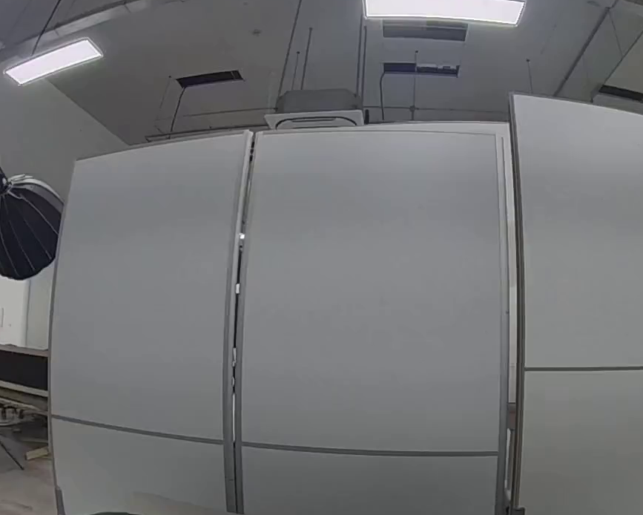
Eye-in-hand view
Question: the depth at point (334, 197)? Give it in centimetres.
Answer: Roughly 158.4 cm

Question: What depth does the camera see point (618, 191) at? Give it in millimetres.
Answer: Roughly 1371 mm

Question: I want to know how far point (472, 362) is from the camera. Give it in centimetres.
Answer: Roughly 134.6 cm

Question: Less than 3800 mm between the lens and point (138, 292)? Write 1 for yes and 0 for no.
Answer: 1

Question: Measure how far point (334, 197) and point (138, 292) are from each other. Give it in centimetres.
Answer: Roughly 87.7 cm

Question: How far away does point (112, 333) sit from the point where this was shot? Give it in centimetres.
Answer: Roughly 163.4 cm

